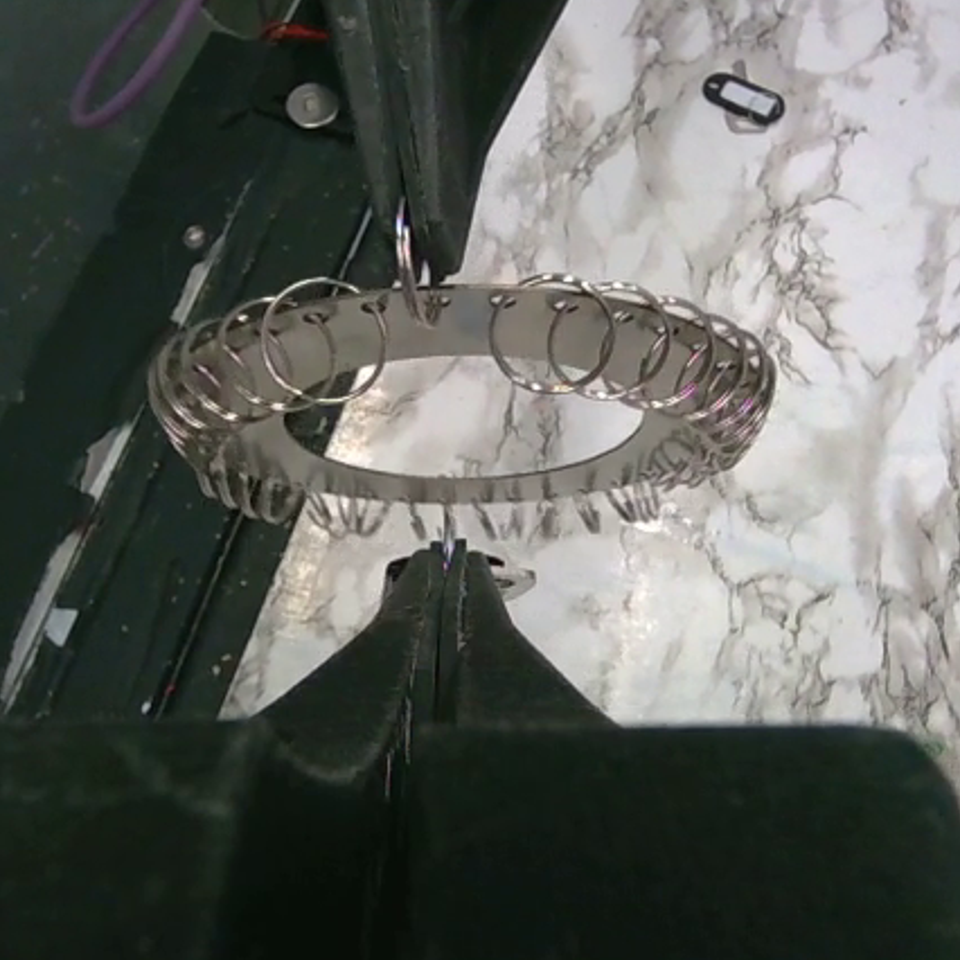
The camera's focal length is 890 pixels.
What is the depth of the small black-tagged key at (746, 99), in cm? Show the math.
Physical span: about 4.8 cm
Edge pixels: (705, 80), (781, 116)
Span in pixels = sqrt((781 - 705)^2 + (116 - 80)^2) = 84 px
Depth = focal length * physical span / span in pixels = 890 * 4.8 / 84 = 50.9 cm
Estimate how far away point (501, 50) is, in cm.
16.4
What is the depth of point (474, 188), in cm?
15.0
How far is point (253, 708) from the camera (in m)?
0.384
